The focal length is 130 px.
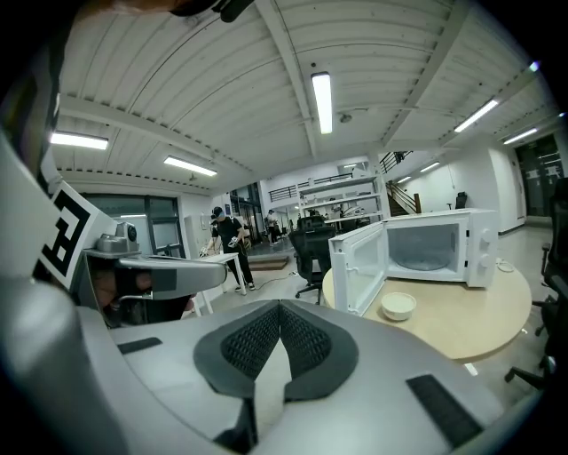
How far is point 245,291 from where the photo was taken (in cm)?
219.5

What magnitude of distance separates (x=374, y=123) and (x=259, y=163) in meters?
2.963

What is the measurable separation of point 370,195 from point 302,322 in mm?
3506

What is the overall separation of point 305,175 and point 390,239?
4.649 meters

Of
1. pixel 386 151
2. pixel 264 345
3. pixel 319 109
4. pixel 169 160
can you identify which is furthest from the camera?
pixel 386 151

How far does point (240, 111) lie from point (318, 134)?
1.690 meters

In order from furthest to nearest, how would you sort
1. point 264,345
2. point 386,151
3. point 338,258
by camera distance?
point 386,151, point 338,258, point 264,345

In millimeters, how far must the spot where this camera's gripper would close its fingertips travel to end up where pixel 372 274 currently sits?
439

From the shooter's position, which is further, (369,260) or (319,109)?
(319,109)

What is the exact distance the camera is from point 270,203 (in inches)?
205.28

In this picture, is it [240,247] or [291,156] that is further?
[291,156]

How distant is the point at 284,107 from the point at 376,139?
8.654 ft

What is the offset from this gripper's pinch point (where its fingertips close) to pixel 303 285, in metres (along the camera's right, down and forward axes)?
(0.393, 0.832, 2.063)

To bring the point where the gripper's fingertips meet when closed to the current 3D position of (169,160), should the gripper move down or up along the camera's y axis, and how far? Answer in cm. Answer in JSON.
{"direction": "up", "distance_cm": 127.4}

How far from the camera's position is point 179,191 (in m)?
3.344

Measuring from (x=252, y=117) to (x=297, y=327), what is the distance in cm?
260.1

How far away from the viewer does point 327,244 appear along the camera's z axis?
1450mm

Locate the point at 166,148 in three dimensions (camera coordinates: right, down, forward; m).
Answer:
(-2.128, -1.568, 1.794)

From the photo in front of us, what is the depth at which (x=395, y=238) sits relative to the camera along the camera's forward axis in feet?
2.049

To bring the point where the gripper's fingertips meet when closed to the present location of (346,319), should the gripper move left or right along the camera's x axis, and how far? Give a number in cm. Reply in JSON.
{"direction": "right", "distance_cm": 4.6}

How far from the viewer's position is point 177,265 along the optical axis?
9.7cm

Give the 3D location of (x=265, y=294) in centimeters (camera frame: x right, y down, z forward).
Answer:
(-25.2, 101.1, 210.0)

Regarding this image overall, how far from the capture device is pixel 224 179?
386.3 centimetres

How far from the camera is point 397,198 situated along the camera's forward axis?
4852 mm

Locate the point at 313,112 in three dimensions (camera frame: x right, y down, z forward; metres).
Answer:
(0.510, -1.888, 1.653)

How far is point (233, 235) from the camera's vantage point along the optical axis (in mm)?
2257
